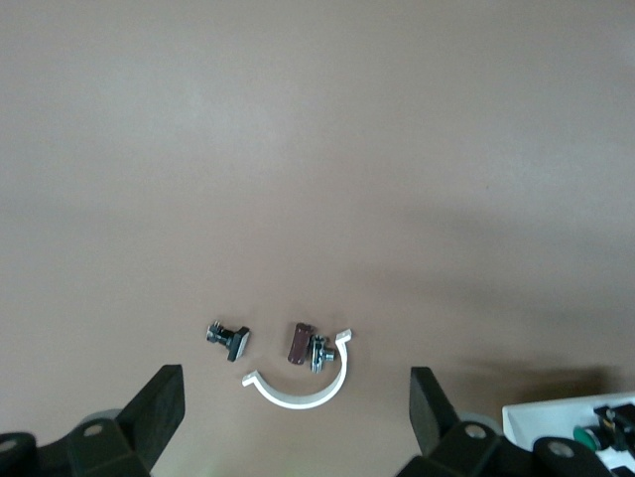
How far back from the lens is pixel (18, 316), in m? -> Looks like 0.649 m.
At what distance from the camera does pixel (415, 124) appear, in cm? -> That's 55.6 cm.
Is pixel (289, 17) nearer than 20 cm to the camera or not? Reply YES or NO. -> NO
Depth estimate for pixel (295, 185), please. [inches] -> About 22.9 in.
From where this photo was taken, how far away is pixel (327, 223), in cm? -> Its depth is about 59.2 cm.
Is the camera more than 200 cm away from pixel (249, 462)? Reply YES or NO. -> NO
